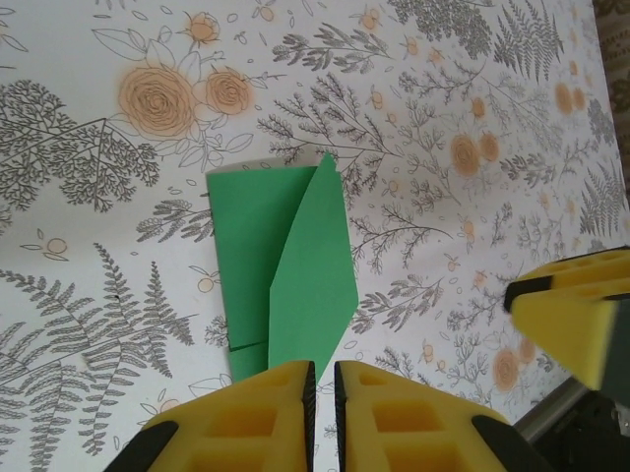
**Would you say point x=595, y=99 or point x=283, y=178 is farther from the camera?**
point x=595, y=99

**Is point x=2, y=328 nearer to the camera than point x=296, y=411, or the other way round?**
point x=296, y=411

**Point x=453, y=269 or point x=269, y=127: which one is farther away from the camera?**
point x=453, y=269

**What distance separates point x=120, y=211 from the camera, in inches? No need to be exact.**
8 inches

